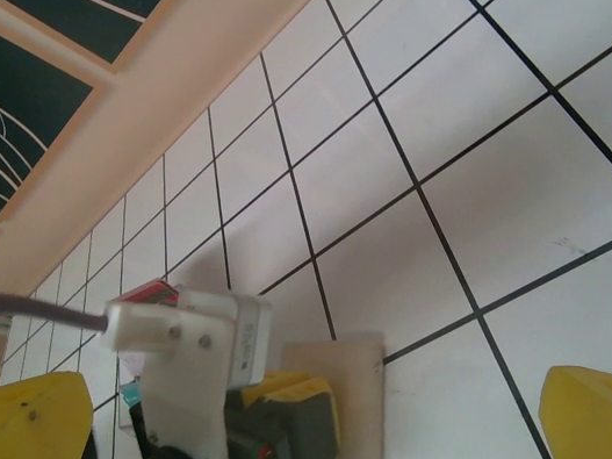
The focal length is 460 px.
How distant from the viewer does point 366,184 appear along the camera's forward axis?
0.351 meters

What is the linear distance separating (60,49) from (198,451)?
50.7 centimetres

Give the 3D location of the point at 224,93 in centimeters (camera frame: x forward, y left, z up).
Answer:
(56.8, 10.1, 16.9)

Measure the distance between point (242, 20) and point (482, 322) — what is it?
17.68 inches

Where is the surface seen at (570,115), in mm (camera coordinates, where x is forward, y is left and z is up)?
(260, -152, 65)

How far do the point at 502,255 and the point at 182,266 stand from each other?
339 mm

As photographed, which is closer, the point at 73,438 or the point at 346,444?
the point at 73,438

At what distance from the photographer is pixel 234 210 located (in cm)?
46.2

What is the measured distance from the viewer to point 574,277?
9.09 inches

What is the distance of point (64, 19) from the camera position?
502mm

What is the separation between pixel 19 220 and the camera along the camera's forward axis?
0.726 meters

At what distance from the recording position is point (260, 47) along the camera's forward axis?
0.543 m

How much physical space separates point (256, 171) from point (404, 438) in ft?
0.938

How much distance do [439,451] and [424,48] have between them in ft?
0.936

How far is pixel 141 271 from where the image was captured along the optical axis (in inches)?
21.96

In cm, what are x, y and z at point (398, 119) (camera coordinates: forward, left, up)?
(35.1, -7.1, 8.5)

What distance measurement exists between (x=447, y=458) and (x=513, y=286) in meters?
0.098

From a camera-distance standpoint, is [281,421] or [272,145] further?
[272,145]

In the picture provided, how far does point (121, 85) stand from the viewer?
0.577m

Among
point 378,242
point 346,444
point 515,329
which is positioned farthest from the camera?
point 378,242

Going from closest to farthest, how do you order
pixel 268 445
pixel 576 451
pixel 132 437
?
pixel 576 451 → pixel 268 445 → pixel 132 437

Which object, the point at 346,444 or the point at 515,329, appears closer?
the point at 515,329

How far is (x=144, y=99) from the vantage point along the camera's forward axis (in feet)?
1.964
